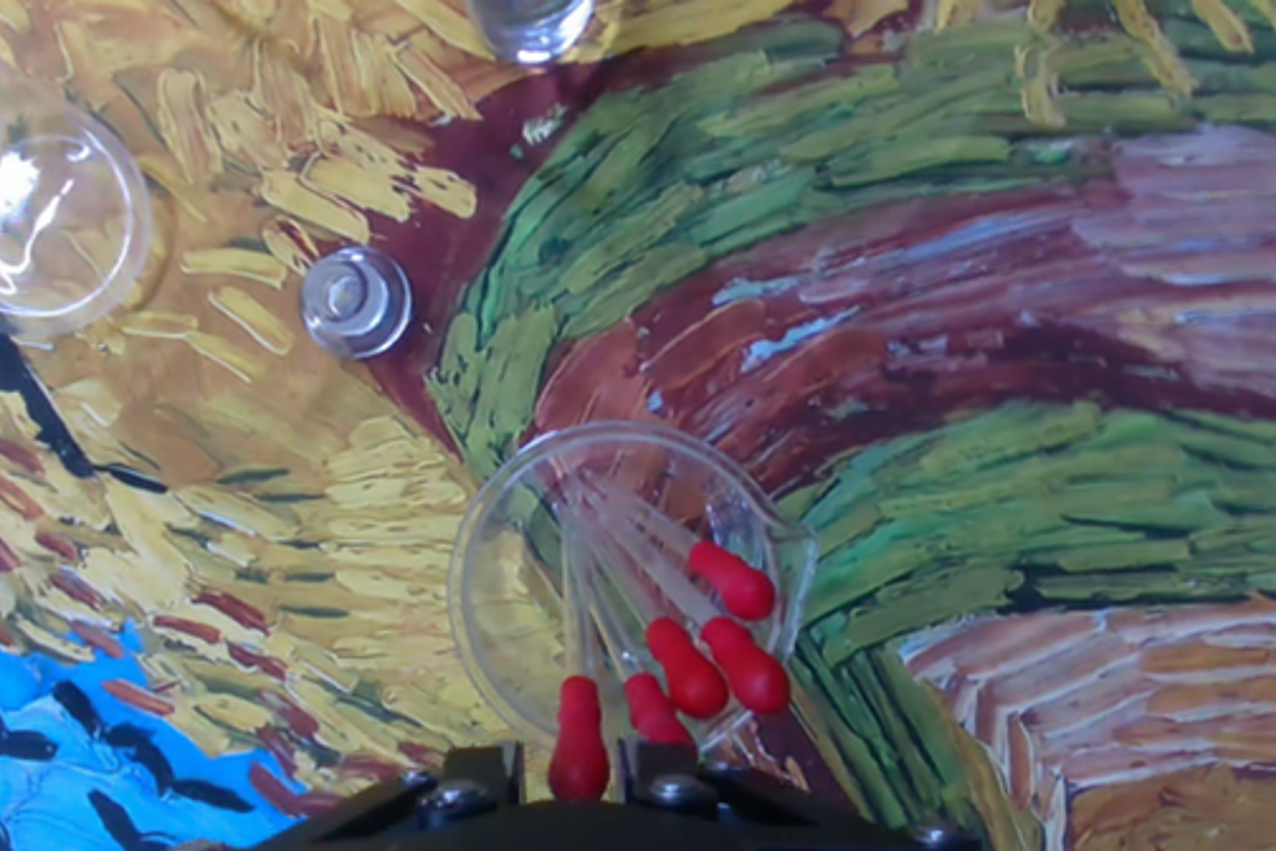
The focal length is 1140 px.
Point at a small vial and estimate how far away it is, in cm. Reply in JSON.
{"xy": [358, 289], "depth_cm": 38.4}
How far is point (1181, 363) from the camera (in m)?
0.380
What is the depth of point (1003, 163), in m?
0.383
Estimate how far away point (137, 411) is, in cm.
39.3
